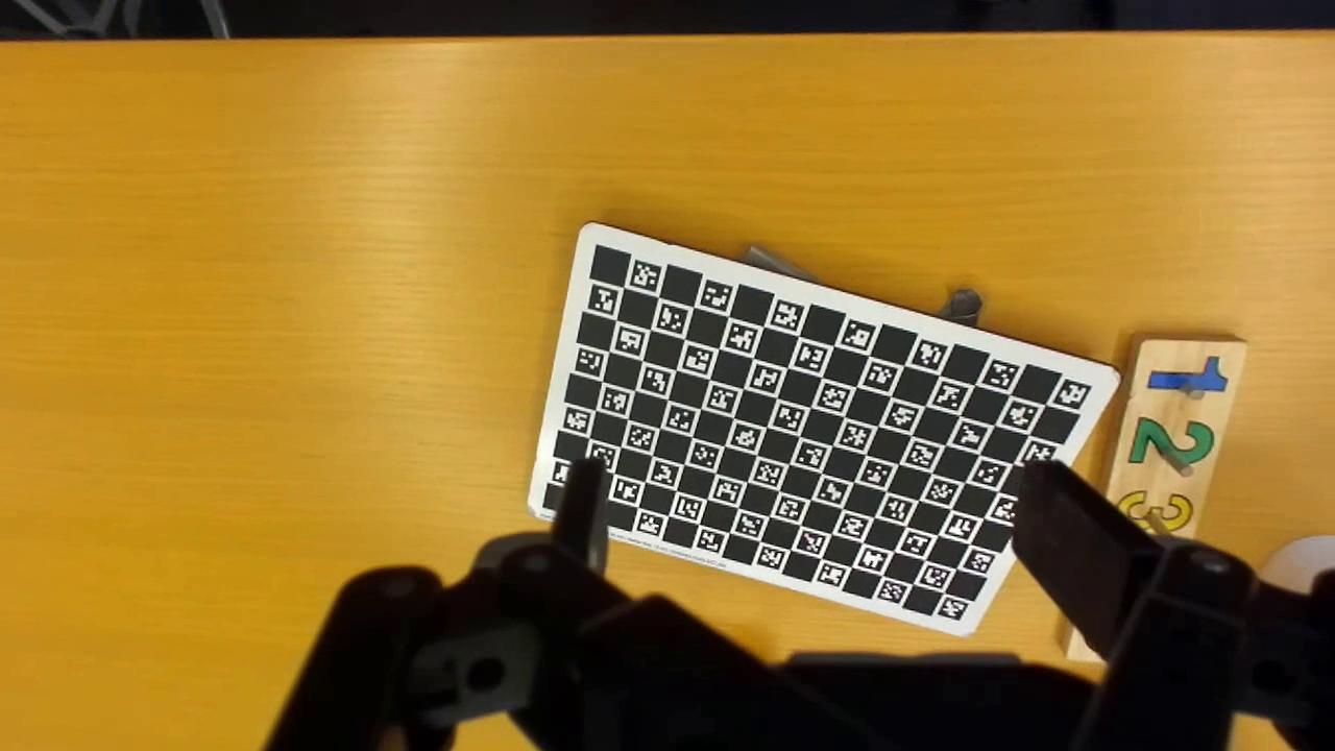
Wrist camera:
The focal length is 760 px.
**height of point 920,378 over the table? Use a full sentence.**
Point 920,378 is 1.6 centimeters above the table.

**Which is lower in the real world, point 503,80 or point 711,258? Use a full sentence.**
The one that's lower is point 503,80.

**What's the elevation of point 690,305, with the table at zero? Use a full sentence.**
Relative to the table, the height of point 690,305 is 1.7 centimeters.

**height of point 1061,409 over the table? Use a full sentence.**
Relative to the table, the height of point 1061,409 is 1.7 centimeters.

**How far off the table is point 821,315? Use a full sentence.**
Measured up from the table, point 821,315 is at 1.8 centimeters.

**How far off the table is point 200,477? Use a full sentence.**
Relative to the table, the height of point 200,477 is 0.0 centimeters.

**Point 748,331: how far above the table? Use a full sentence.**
Point 748,331 is 1.7 centimeters above the table.

